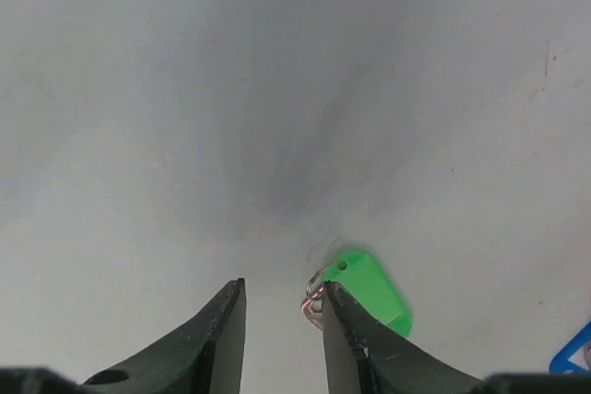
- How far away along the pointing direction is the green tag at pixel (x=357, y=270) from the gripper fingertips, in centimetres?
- It's 1.8cm.
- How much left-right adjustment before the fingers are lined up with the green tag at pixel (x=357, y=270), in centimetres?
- Roughly 2.7cm right for the green tag at pixel (x=357, y=270).
